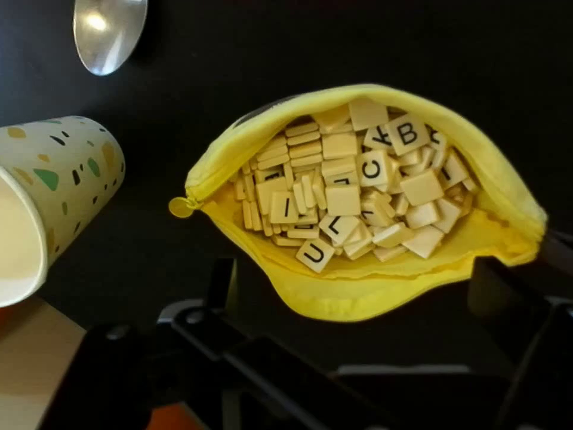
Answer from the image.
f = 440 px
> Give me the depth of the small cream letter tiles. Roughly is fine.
10 inches
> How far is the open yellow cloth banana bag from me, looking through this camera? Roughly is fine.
10 inches
